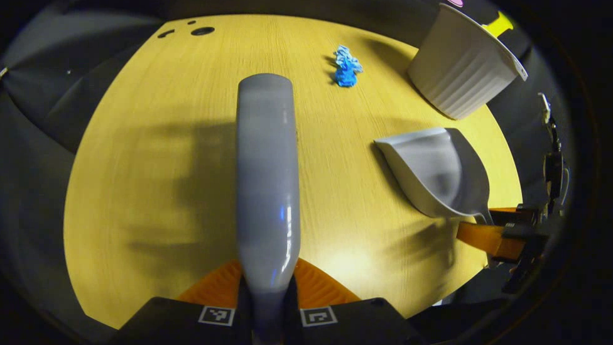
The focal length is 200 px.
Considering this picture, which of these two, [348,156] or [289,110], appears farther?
[348,156]

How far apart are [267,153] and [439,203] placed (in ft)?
0.63

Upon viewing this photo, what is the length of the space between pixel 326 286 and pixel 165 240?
155 millimetres

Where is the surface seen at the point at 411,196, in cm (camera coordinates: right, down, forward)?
(12.9, 3.3, 22.2)

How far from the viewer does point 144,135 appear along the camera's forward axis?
0.586 ft

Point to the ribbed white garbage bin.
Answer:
[461,72]

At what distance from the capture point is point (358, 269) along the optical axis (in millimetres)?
189

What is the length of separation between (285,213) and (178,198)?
5.24 inches

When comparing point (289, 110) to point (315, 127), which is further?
point (315, 127)

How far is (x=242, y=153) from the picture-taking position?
0.333 feet

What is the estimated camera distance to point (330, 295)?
84 millimetres

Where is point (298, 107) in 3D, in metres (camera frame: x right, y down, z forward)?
(-0.009, -0.094, 0.247)

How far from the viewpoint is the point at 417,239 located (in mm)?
219

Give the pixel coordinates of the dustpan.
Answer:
(436, 173)

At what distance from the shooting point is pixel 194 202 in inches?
6.69

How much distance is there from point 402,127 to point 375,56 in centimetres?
23.1

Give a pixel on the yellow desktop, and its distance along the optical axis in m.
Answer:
[151,144], 0.177 m

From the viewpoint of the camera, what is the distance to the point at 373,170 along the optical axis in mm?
239

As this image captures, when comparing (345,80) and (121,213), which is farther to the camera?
(345,80)

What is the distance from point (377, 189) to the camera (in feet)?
0.76

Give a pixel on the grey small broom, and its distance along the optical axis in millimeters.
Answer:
[267,169], 101 millimeters
